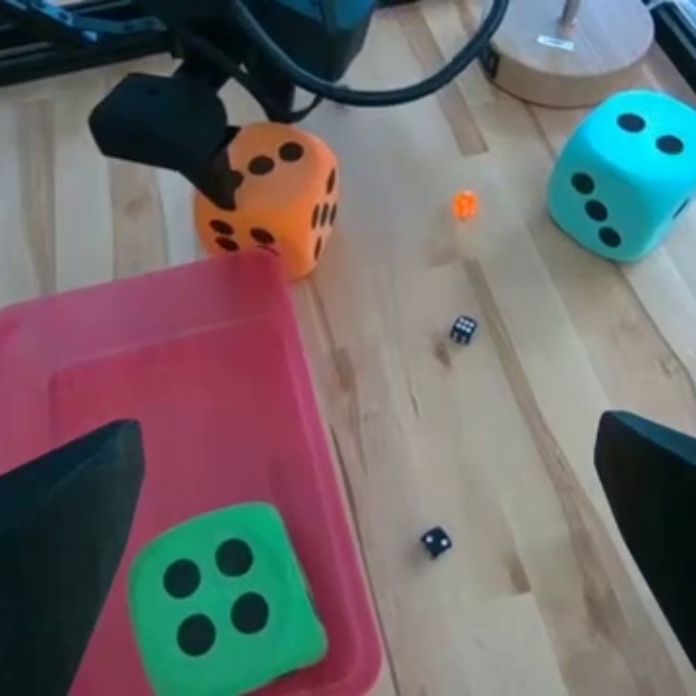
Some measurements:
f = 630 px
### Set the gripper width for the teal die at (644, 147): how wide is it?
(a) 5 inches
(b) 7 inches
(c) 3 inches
(c) 3 inches

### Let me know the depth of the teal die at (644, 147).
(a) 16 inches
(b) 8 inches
(a) 16 inches

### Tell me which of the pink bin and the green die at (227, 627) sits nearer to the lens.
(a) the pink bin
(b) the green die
(b) the green die

